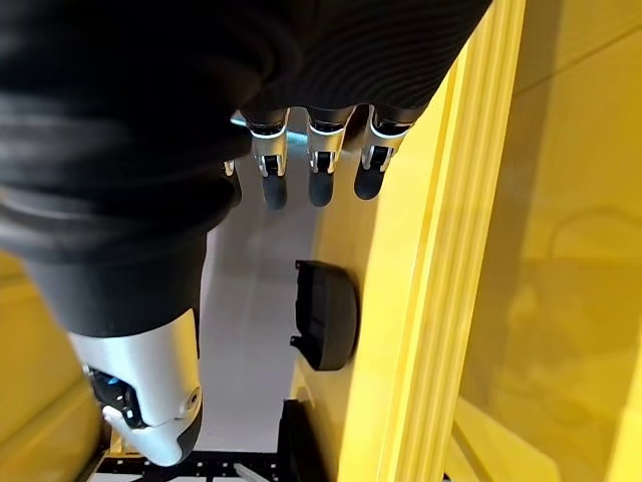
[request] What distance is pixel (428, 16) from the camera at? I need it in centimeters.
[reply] 6.4cm.
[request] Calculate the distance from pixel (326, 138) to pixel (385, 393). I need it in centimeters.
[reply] 18.6cm.
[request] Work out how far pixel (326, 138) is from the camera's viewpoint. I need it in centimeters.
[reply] 15.2cm.
